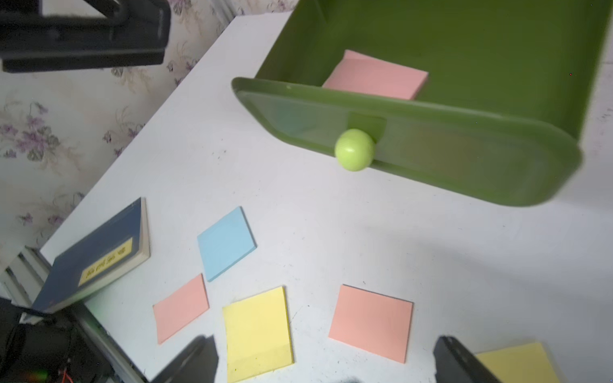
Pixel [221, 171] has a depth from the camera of 48 cm.
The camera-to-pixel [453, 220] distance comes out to 29 cm.
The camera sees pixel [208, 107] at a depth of 60 cm.
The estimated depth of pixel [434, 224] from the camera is 30 cm.
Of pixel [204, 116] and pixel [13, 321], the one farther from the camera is pixel [204, 116].
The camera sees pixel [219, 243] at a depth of 39 cm.
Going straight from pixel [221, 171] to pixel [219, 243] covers 13 cm.
